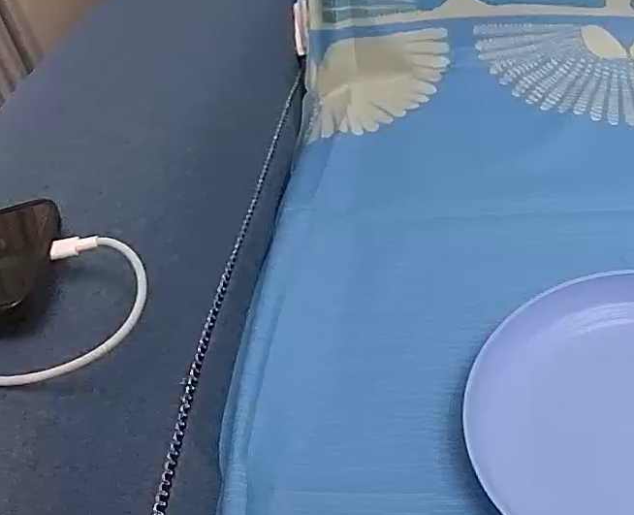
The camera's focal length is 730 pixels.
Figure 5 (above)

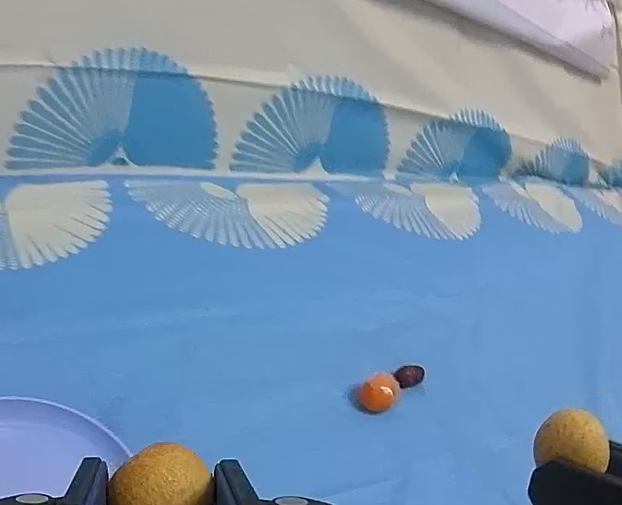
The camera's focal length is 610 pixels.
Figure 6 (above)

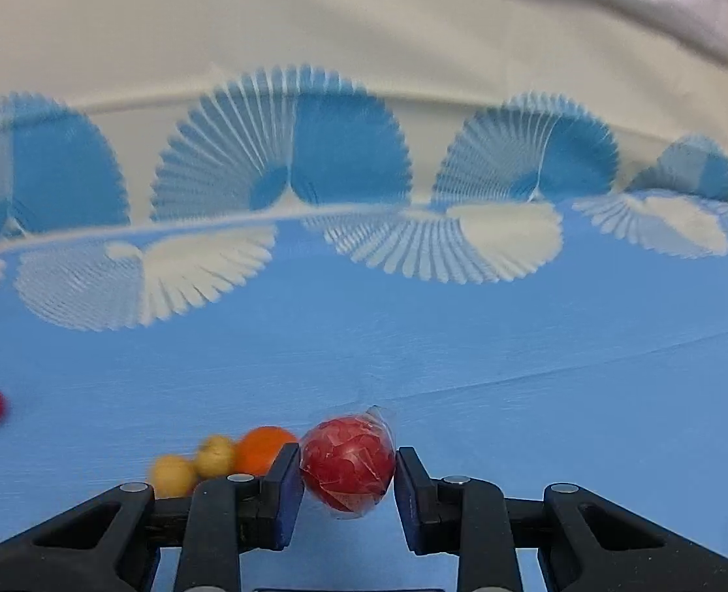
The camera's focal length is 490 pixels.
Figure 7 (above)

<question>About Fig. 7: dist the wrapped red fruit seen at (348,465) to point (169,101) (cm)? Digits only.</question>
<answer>43.1</answer>
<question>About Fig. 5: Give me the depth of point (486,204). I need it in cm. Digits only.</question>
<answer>51.8</answer>
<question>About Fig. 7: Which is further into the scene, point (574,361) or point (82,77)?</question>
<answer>point (82,77)</answer>
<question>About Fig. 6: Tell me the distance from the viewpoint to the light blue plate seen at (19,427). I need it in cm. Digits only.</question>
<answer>41.5</answer>
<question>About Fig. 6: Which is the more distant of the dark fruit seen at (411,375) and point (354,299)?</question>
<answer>point (354,299)</answer>
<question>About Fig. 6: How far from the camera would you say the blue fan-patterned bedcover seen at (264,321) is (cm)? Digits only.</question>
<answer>62.4</answer>
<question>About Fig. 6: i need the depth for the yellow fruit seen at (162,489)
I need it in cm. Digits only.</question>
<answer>12.5</answer>
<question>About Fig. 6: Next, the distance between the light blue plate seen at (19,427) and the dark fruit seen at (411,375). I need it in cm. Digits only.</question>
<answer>37.3</answer>
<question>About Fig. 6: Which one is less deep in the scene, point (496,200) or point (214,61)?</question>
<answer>point (214,61)</answer>
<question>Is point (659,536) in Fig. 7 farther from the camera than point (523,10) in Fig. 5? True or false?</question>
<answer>false</answer>
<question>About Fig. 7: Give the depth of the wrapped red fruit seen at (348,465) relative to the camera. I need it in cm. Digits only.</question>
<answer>12.3</answer>
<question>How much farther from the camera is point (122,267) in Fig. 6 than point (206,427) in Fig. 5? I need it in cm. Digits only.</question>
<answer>23.5</answer>
